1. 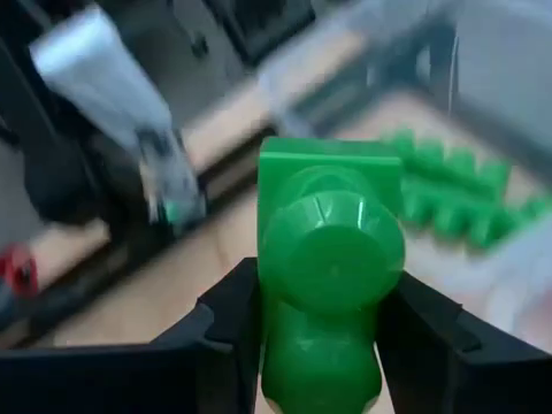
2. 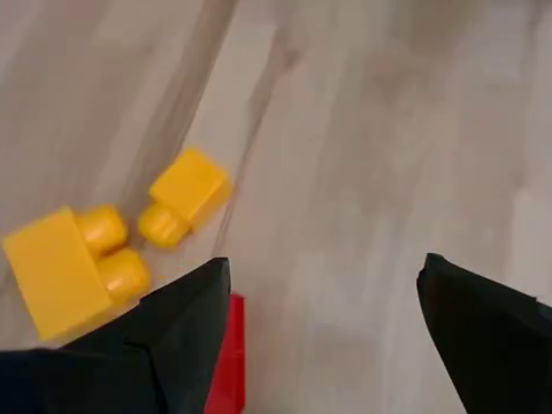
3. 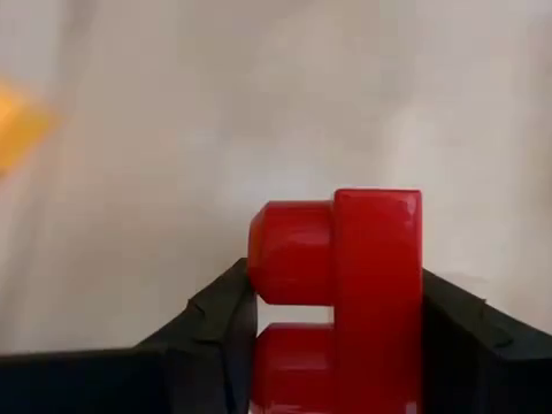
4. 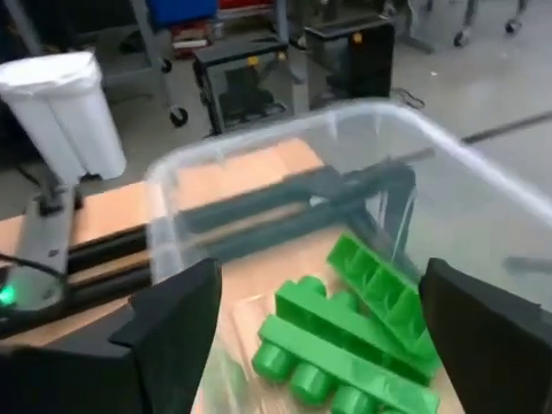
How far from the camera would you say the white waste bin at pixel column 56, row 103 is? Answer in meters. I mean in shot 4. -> 1.74 m
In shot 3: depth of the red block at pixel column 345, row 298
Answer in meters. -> 0.08 m
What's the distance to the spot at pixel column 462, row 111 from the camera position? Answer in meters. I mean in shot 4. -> 2.27 m
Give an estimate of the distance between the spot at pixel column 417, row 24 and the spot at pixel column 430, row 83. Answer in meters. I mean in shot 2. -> 0.06 m
